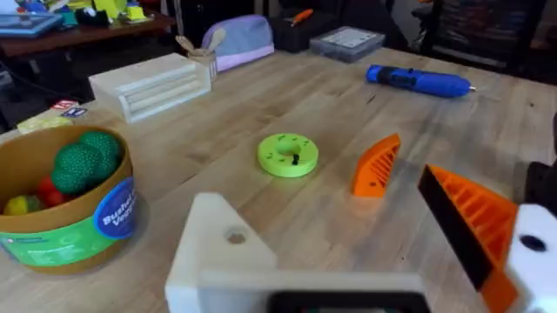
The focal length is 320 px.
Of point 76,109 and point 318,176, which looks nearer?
point 318,176

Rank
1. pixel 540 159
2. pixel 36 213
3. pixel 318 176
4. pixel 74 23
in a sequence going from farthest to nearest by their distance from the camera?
pixel 74 23, pixel 540 159, pixel 318 176, pixel 36 213

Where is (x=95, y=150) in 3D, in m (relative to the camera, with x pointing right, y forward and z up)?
(-0.177, 0.311, 0.009)

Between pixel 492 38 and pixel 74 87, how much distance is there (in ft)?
6.336

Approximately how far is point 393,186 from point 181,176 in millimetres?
293

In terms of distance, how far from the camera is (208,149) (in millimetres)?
490

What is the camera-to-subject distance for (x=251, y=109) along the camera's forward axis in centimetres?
59.8

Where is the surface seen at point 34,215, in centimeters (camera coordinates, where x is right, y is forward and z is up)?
(-19.1, 25.1, -4.4)

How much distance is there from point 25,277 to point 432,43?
1889 millimetres

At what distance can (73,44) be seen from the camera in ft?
4.174

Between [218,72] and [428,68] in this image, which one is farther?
[428,68]

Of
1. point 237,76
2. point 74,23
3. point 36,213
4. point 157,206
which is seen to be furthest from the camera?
point 74,23

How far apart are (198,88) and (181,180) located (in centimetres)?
26.7

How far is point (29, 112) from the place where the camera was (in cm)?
211.0

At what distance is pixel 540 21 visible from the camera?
1.454 m

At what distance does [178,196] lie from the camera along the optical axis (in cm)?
40.8

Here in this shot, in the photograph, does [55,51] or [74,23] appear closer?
[55,51]

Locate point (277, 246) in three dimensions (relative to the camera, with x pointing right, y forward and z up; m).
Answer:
(0.001, 0.350, -0.096)

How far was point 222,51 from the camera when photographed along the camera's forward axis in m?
0.706

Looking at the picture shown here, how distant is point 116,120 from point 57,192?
25.5 centimetres

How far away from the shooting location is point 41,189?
333 mm

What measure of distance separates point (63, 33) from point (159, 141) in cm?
115.2

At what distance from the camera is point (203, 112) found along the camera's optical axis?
58.4 cm
